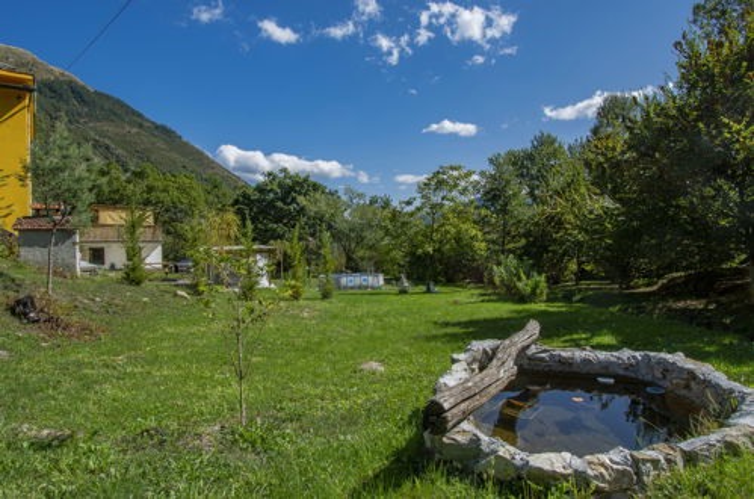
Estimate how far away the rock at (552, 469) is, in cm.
314.6
